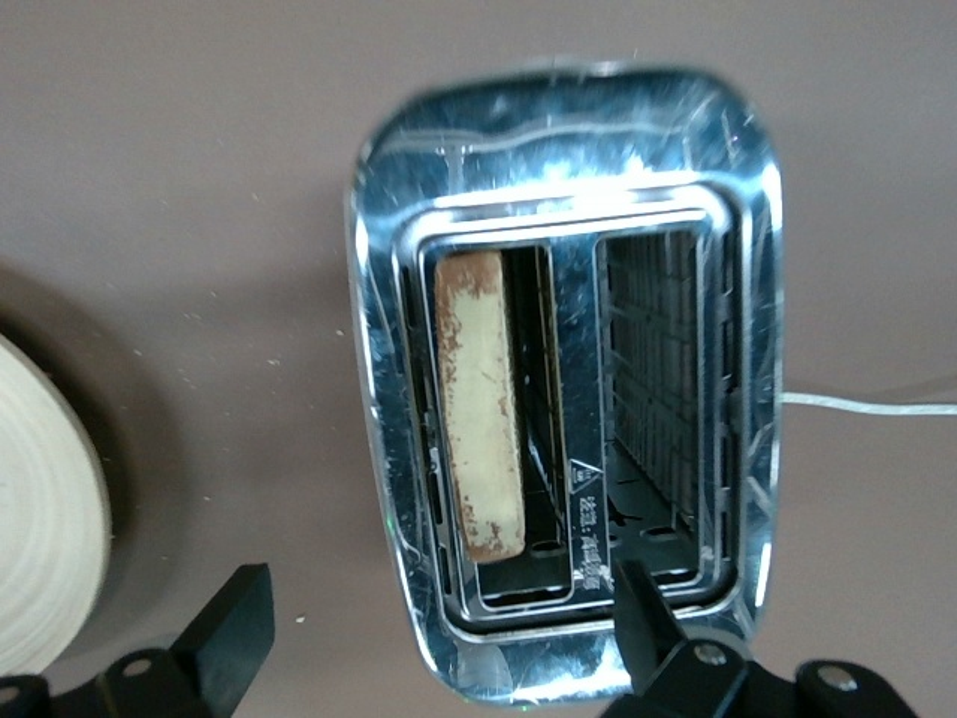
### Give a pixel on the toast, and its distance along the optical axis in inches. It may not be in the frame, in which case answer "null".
<479, 406>, 8.1 inches

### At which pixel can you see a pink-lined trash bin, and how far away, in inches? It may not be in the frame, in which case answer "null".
null

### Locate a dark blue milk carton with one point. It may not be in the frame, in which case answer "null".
null

